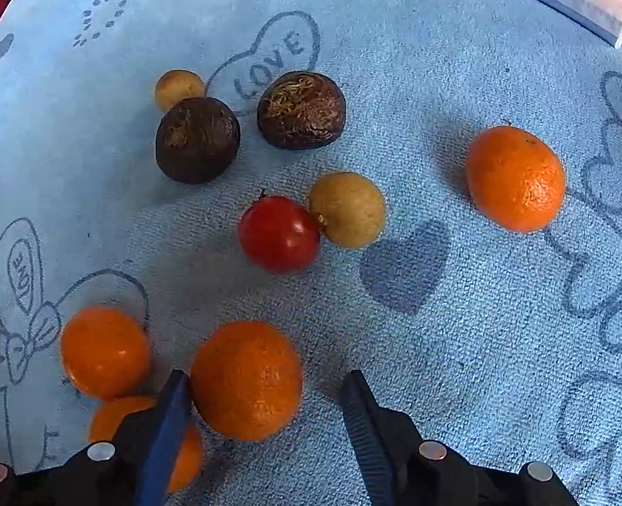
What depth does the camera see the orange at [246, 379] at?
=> Depth: 10.5 cm.
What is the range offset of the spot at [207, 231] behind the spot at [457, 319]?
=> By about 3.0 cm.
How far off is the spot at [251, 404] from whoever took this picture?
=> Somewhere near 10.4 cm.
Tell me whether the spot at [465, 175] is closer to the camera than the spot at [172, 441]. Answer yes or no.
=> no
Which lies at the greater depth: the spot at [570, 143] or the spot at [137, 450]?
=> That would be the spot at [570, 143].
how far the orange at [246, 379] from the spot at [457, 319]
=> approx 7.6 cm
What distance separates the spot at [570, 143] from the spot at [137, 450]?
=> Roughly 19.7 cm in a straight line.
